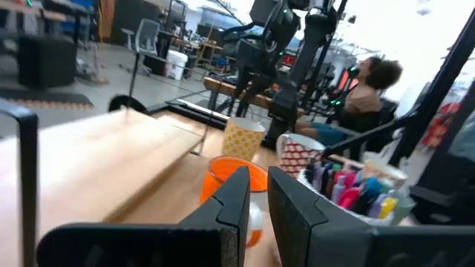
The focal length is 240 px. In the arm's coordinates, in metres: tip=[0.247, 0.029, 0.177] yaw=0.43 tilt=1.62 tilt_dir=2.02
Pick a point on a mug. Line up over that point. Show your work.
Mug: pixel (245, 132)
Spot straight below the gripper: below the image
Error right in the image ≈ 0.028 m
Error up in the image ≈ 0.385 m
Image right, in the arm's axes = (cos(yaw), sin(yaw)) = (cos(0.43), sin(0.43)) = (0.909, 0.417)
Image up, in the arm's axes = (-sin(yaw), cos(yaw)) = (-0.417, 0.909)
Move = error right × image right + error up × image up = 0.028 × (0.909, 0.417) + 0.385 × (-0.417, 0.909) = (-0.135, 0.362) m
New position = tip + move = (0.247, 0.029) + (-0.135, 0.362) = (0.112, 0.391) m
Length of the move = √((-0.135)² + 0.362²) = 0.386 m
Lined up before the move (within 0.02 m)? 0.386 ≥ 0.02, so no
